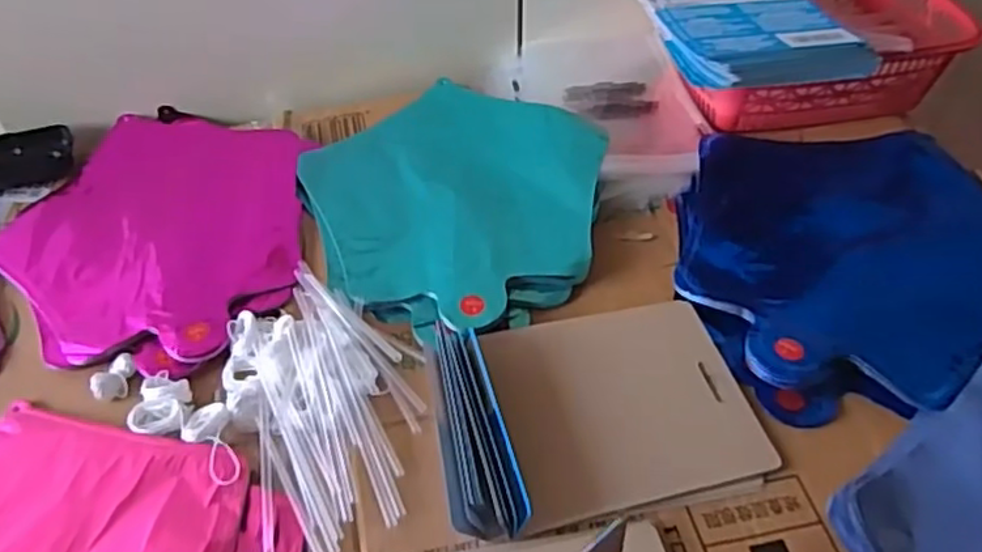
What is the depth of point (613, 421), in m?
0.424
